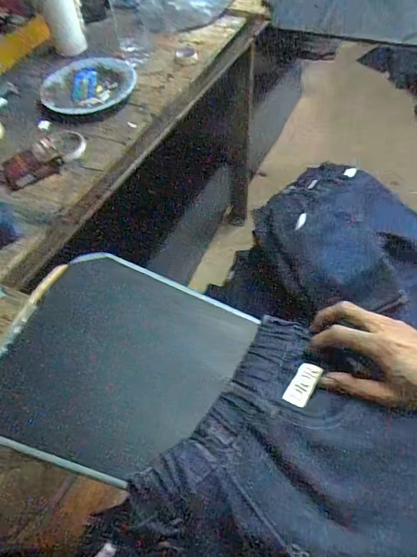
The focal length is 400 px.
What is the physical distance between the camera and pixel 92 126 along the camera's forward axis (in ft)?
2.602

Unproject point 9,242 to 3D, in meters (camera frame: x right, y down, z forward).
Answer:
(-0.310, -0.057, 0.624)

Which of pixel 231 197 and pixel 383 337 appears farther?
pixel 231 197

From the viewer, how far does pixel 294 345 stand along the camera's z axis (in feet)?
1.474

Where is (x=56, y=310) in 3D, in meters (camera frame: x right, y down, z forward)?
(-0.192, 0.041, 0.507)

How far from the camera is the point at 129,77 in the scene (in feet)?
2.868

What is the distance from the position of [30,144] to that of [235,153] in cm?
83.6

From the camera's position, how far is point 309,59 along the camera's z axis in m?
1.484

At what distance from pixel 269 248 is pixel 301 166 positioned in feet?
4.550

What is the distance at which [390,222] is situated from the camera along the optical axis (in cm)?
95.2

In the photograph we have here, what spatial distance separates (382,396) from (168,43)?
3.146ft

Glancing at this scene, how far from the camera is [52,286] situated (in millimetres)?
524

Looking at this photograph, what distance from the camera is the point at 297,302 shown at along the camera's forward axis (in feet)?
3.487

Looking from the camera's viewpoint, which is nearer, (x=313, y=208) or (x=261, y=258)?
(x=313, y=208)

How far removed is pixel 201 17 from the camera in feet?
3.374

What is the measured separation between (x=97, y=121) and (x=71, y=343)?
1.640 ft

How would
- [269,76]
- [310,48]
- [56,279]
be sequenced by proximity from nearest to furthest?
[56,279]
[310,48]
[269,76]

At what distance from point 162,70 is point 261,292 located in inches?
23.92

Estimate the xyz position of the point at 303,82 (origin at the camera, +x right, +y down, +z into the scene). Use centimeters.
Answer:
(39.2, -81.2, 165.6)

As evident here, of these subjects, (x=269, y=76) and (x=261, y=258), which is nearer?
(x=261, y=258)

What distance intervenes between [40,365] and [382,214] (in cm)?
82.8

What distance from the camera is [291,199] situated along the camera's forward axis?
3.322 feet

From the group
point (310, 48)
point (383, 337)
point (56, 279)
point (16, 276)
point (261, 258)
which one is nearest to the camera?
point (383, 337)
